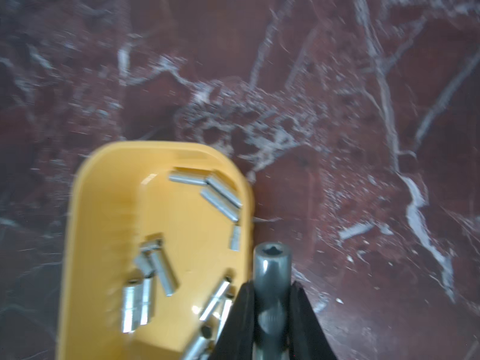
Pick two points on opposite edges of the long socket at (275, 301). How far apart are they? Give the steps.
True size ≈ 1.4 cm
Opposite edges: (255, 301), (288, 301)
Size in the image = 288 - 255 = 33 px
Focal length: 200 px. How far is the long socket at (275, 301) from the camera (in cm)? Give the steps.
Distance from the camera = focal length × true size / size in the image = 200 × 1.4 / 33 = 8.5 cm
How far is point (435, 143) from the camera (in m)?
0.195
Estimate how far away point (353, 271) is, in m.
0.201
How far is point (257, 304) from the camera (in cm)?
8.3
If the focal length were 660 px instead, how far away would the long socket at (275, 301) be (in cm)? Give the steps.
Distance from the camera = focal length × true size / size in the image = 660 × 1.4 / 33 = 28.0 cm
